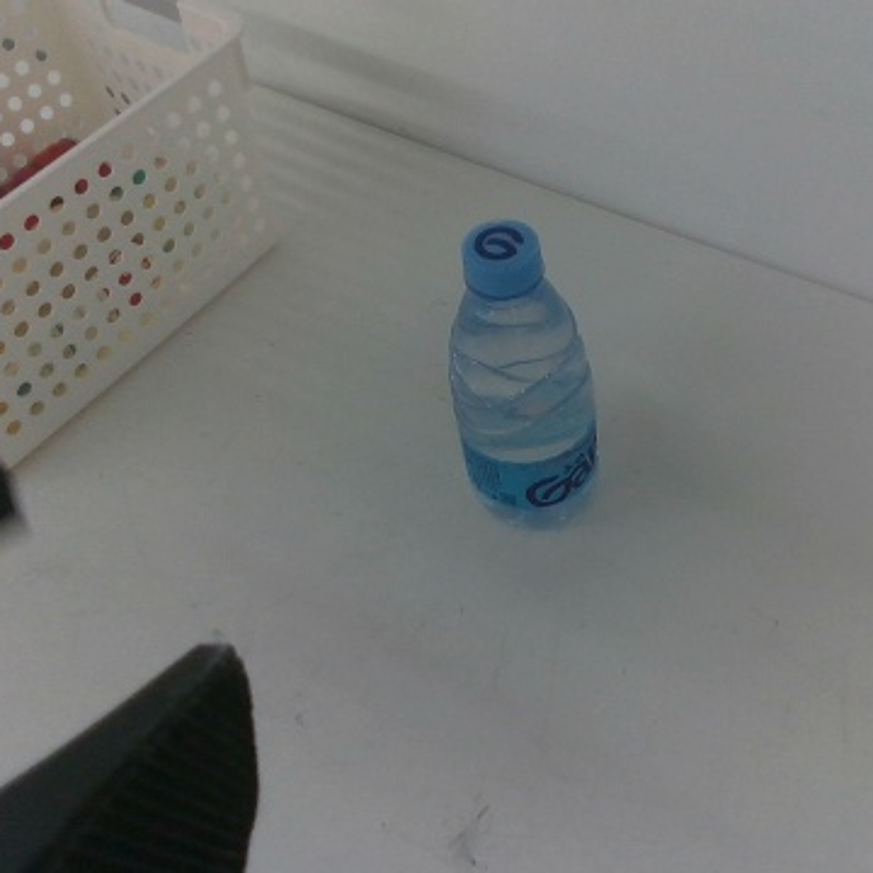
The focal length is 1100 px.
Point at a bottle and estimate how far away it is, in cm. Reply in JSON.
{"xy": [522, 403], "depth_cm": 47.3}
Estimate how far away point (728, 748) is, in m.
0.469
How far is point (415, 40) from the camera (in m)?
0.708
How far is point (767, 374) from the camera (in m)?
0.604
